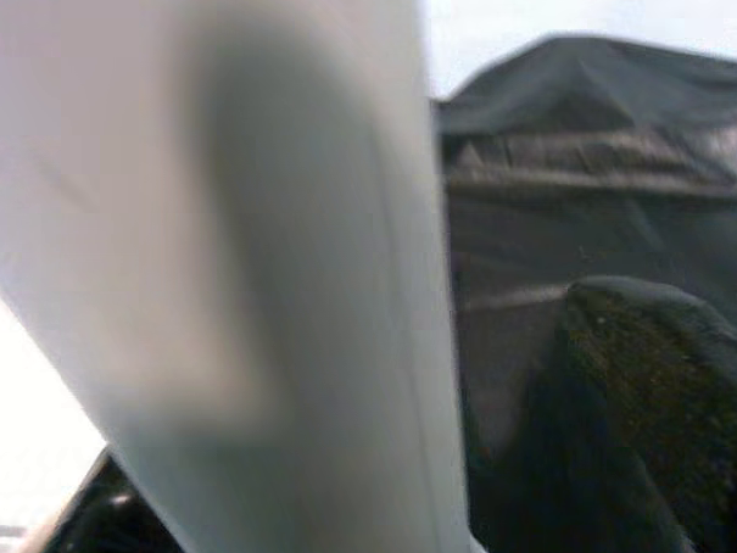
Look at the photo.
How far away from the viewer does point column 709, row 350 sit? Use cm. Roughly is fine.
7cm
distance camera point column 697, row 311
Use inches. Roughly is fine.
3in
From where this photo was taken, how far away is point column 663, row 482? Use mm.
68mm
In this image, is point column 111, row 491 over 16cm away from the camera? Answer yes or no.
no
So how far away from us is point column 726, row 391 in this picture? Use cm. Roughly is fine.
6cm
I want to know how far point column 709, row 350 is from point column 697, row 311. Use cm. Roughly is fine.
1cm
